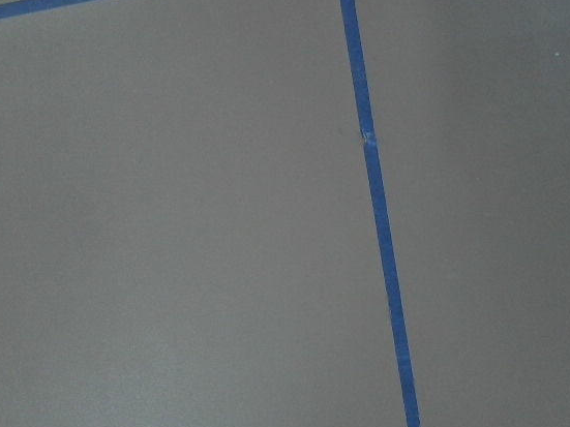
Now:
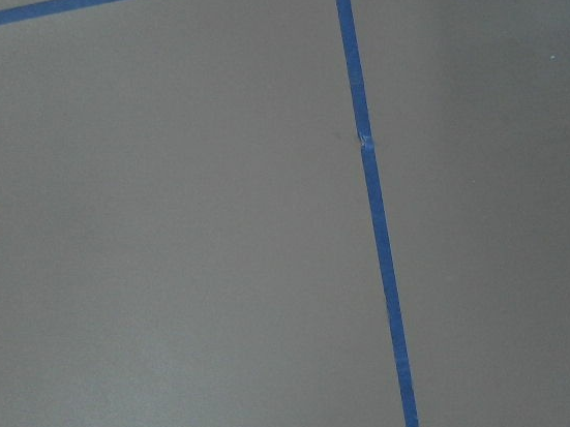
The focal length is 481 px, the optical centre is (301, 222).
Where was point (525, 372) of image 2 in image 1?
[526, 371]
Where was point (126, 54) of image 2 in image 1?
[128, 49]
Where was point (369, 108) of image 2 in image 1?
[372, 104]
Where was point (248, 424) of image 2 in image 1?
[249, 421]
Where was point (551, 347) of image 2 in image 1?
[553, 346]
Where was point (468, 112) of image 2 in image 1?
[471, 109]
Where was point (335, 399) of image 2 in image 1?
[336, 397]
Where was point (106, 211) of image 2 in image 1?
[106, 207]
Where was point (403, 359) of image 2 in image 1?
[405, 357]
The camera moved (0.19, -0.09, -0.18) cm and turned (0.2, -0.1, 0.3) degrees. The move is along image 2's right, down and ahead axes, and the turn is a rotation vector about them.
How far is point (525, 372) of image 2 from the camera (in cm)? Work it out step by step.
Match in image 1: (526, 371)
Lens distortion: small
Without the rotation = (526, 371) rotated by (-0.2, 0.1, -0.3) degrees = (528, 372)
Shift in x = 528 − 525 = 3 px, too small to triangulate
Estimated depth ≈ 36.1 cm
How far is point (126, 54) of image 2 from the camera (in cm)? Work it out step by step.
Match in image 1: (128, 49)
Lens distortion: small
Without the rotation = (128, 49) rotated by (-0.2, 0.1, -0.3) degrees = (128, 52)
Shift in x = 128 − 126 = 2 px, too small to triangulate
Estimated depth ≈ 34.9 cm
